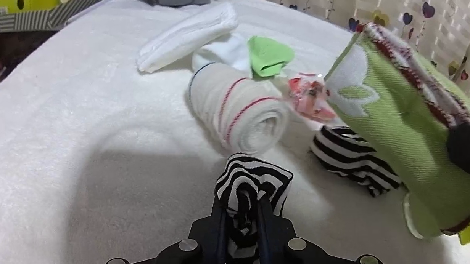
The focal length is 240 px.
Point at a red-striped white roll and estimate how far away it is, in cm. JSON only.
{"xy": [244, 114], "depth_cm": 13.1}
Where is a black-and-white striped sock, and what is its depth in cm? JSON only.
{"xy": [340, 149], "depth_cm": 16.0}
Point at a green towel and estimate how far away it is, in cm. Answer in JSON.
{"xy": [270, 55], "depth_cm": 24.7}
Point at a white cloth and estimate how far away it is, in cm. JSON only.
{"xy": [215, 21], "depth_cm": 17.2}
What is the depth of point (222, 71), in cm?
16.1
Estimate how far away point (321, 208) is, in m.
0.155
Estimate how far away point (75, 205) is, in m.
0.113
